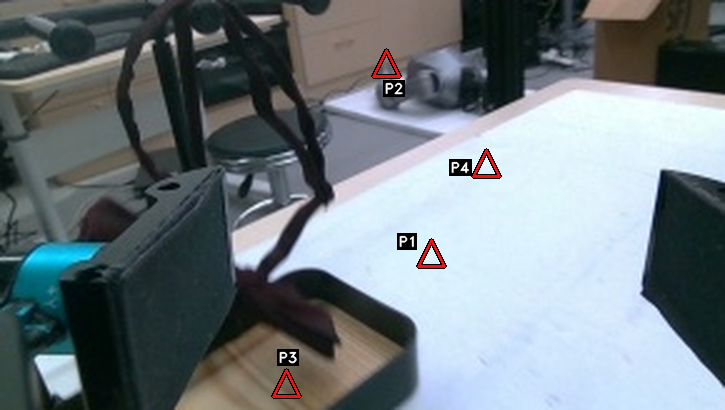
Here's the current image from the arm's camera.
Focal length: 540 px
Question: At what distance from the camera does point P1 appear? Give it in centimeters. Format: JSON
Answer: {"estimate_cm": 37.6}

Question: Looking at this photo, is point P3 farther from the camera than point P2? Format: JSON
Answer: {"estimate": false}

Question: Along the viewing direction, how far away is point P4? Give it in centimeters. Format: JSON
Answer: {"estimate_cm": 49.6}

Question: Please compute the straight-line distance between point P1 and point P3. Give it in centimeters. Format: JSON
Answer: {"estimate_cm": 14.4}

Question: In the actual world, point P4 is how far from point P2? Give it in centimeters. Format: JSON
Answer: {"estimate_cm": 287.9}

